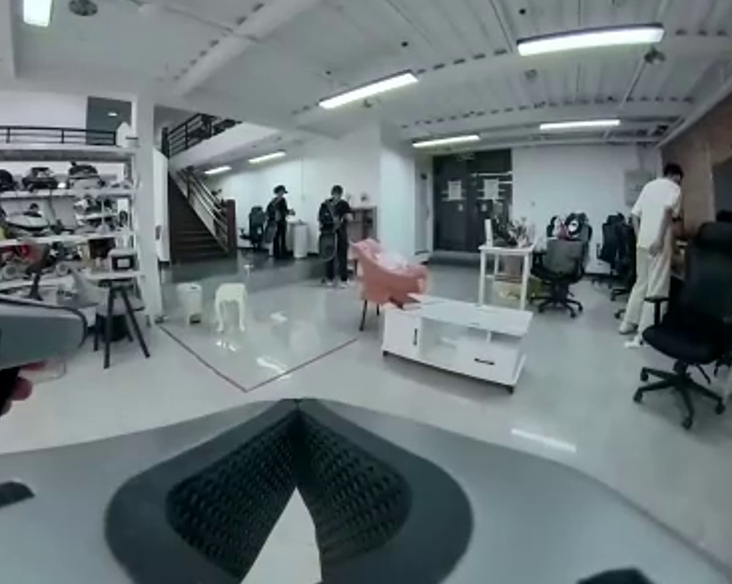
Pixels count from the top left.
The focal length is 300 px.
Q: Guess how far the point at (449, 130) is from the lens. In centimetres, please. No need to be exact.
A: about 502 centimetres
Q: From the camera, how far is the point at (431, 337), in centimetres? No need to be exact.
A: about 226 centimetres
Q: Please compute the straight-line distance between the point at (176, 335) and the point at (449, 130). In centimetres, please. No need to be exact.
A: about 536 centimetres
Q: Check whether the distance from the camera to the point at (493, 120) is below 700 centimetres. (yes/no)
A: yes
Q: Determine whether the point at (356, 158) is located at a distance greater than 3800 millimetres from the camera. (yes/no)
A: yes
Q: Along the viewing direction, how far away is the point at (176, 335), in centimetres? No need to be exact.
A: about 255 centimetres
